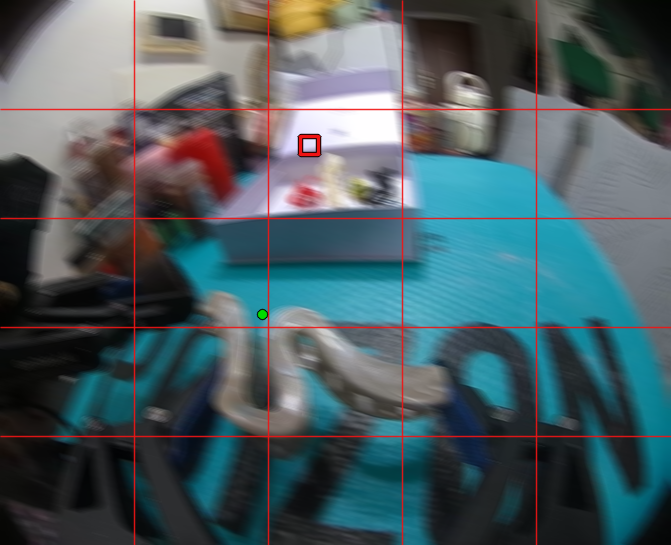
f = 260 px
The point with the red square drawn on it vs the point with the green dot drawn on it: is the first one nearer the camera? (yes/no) no
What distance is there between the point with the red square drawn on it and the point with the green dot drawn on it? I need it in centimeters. 31.4
